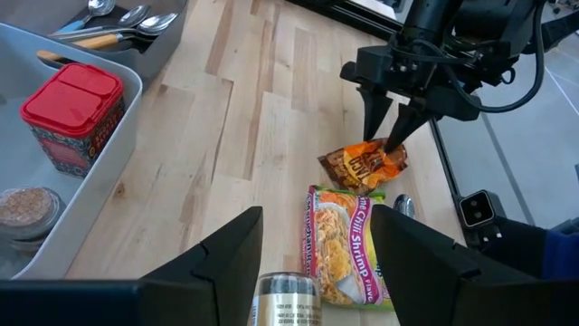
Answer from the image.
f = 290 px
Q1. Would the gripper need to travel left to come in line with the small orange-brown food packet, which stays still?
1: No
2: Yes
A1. 1

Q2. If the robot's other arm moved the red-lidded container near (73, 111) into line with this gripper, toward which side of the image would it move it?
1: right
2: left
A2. 1

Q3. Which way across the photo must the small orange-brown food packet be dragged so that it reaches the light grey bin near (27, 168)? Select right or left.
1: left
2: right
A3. 1

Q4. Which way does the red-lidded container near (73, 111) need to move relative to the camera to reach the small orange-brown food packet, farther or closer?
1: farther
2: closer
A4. 1

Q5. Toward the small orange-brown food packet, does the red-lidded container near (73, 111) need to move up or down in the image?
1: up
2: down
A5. 2

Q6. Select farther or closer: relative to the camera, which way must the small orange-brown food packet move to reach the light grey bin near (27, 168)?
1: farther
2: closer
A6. 2

